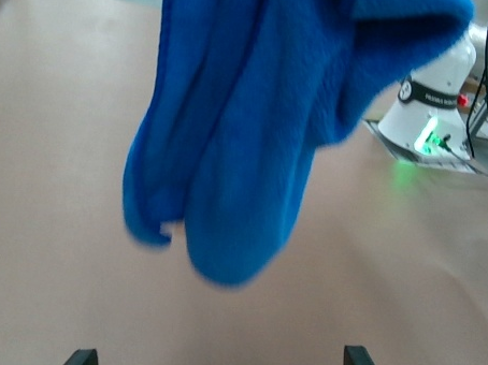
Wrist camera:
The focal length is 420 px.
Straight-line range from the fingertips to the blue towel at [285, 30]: 13.5 centimetres.
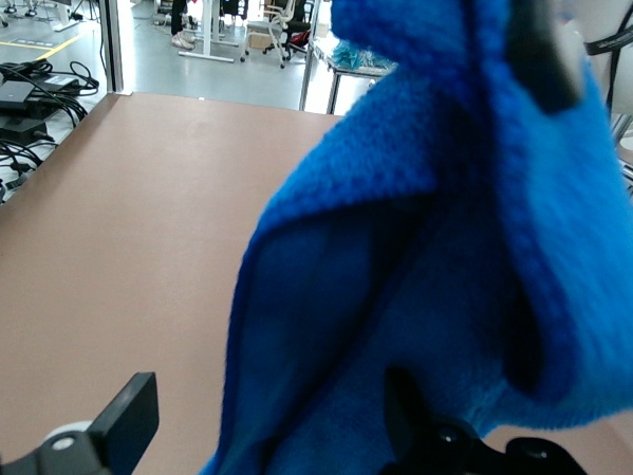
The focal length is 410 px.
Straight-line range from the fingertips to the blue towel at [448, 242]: 9.1 centimetres.
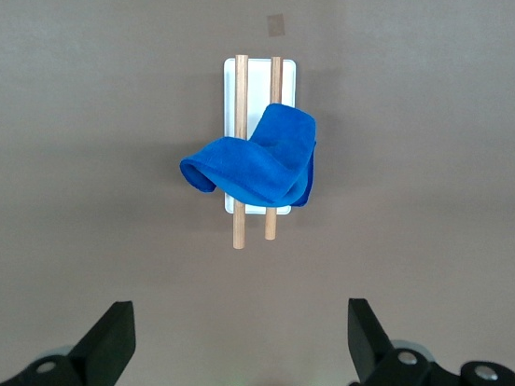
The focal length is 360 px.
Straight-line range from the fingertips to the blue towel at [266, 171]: 23.4 centimetres.
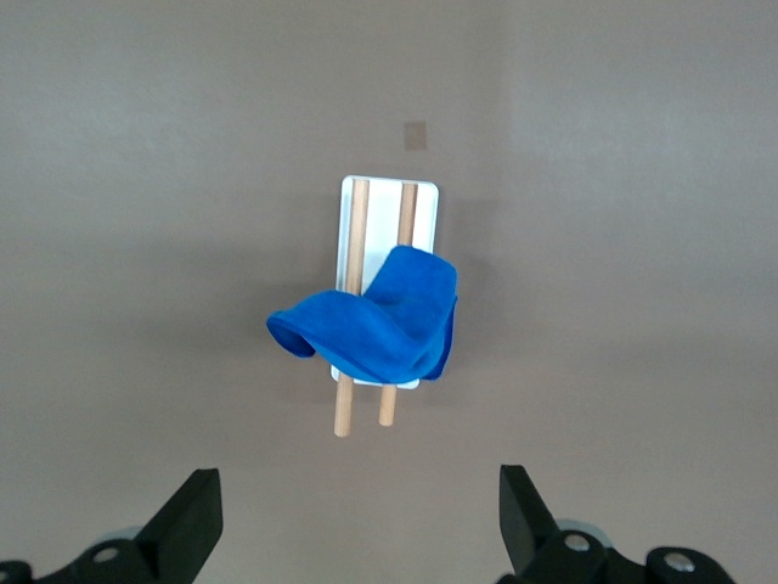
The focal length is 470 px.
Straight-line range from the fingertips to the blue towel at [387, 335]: 21.1 centimetres.
